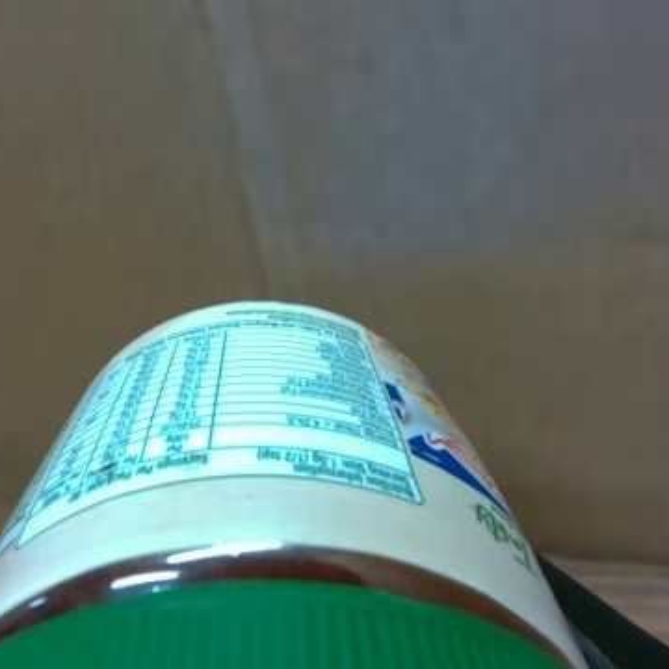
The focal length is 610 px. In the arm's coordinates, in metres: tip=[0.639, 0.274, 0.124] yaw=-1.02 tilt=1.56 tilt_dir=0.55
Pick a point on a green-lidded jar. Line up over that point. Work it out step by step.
Green-lidded jar: at (261, 523)
Where the gripper would land: (264, 553)
Offset right in the image ≈ 0.007 m
Offset up in the image ≈ -0.027 m, after correcting for the viewing angle (in raw pixels, the point is above the landing spot)
Image right, in the arm's axes = (cos(yaw), sin(yaw)) = (cos(-1.02), sin(-1.02)) = (0.523, -0.852)
Image up, in the arm's axes = (-sin(yaw), cos(yaw)) = (0.852, 0.523)
Move = offset right * image right + offset up * image up = 0.007 * (0.523, -0.852) + (-0.027) * (0.852, 0.523) = (-0.019, -0.020) m
Goal = tip + move = (0.639, 0.274) + (-0.019, -0.020) = (0.620, 0.254) m
Distance to move = sqrt((-0.019)^2 + (-0.020)^2) = 0.028 m
Lined up already (within 0.02 m)? 0.028 >= 0.02, so no
